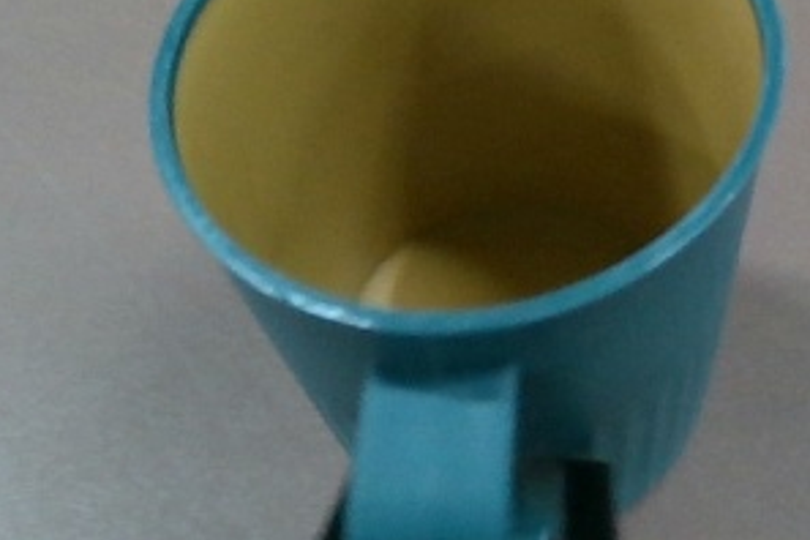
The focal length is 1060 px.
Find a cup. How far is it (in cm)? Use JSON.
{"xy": [481, 126], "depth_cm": 19.9}
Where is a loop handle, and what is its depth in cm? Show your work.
Pixel: (443, 530)
Edge pixels: (342, 535), (546, 535)
Apparent span = 546 - 342 = 204 px
True span ≈ 2.2 cm
Distance from the camera = focal length · true span / apparent span = 1060 · 2.2 / 204 = 11.4 cm
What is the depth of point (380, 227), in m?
0.21
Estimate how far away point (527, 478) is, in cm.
14.9
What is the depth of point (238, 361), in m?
0.22
